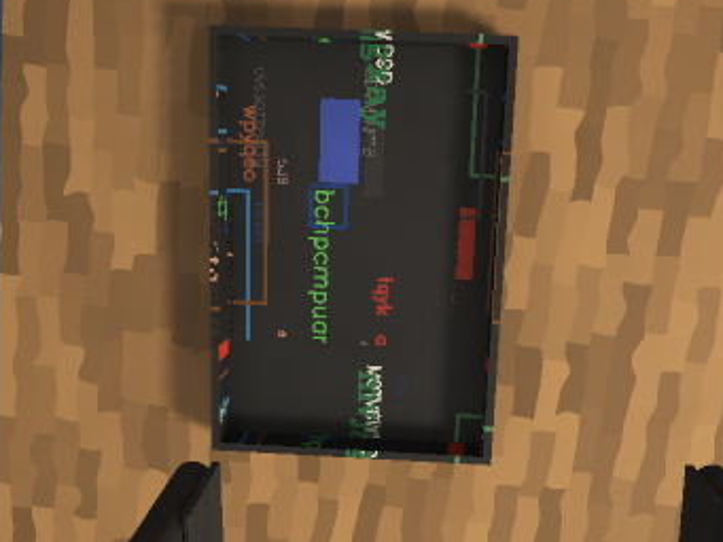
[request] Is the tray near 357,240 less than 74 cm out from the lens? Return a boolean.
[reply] true
